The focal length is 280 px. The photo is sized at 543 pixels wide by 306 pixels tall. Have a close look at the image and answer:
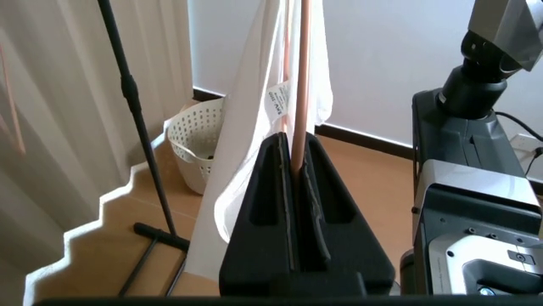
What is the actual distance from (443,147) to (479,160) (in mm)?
54

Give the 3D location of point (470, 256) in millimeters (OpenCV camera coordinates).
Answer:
(254, 128, 342)

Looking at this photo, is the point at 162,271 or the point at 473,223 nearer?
the point at 473,223

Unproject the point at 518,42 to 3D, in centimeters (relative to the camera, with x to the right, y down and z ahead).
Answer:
(33.5, -15.0, 36.4)

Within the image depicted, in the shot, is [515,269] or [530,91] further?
[530,91]

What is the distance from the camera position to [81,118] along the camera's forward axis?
0.93 meters

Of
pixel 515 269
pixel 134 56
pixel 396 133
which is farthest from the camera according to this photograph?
pixel 396 133

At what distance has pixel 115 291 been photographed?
1.04m

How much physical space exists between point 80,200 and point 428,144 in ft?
3.89

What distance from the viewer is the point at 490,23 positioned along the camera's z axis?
14.75 inches

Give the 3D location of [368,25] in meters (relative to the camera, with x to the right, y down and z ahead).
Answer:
(0.432, -0.551, 1.170)

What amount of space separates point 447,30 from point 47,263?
181.5 cm

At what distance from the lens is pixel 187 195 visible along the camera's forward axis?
4.463 ft

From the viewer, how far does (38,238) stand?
96.5cm

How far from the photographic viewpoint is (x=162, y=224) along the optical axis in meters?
1.25

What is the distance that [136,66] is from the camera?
1044 mm

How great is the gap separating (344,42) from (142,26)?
0.85 metres

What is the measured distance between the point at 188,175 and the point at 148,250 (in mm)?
353

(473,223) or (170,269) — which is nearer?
(473,223)

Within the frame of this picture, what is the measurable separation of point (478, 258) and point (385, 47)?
1.09 m

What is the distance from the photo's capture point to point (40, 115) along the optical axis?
79.4 centimetres

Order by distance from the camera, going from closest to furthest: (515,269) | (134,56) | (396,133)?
(515,269)
(134,56)
(396,133)

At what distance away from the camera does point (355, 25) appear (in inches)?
46.71
